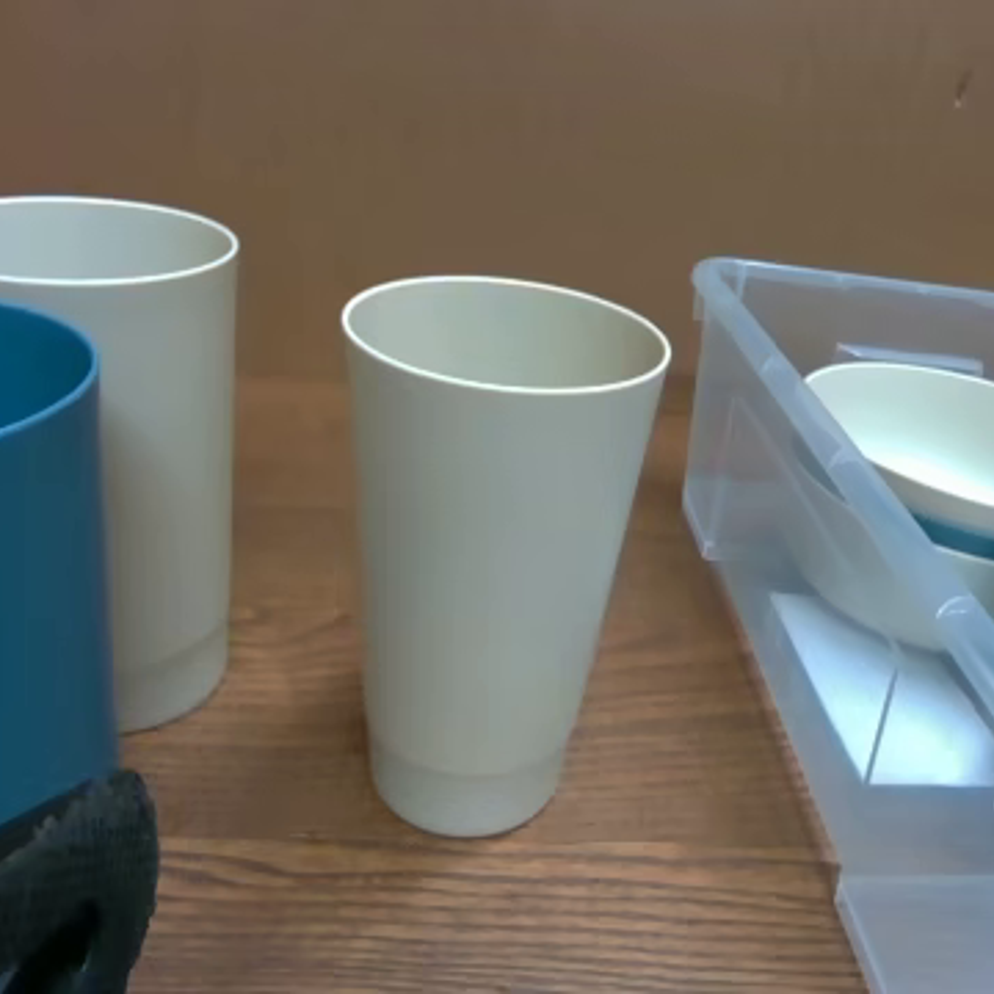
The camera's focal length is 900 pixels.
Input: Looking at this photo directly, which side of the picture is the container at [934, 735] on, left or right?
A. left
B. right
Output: B
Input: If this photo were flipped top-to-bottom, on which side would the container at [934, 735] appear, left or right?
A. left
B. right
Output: B
